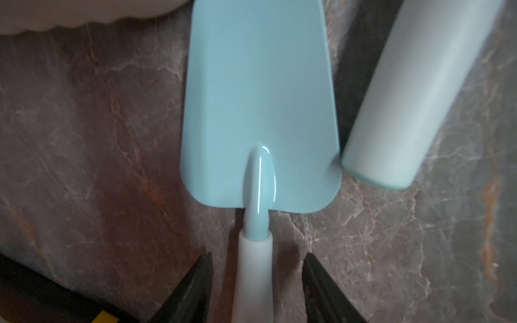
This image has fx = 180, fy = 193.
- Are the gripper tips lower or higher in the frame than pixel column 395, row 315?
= higher
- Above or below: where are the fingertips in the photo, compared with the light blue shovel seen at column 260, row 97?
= below
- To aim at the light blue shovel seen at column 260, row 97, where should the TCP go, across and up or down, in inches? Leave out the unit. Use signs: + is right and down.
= [0, -3]
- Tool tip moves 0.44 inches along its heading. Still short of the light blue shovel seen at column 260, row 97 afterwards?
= yes
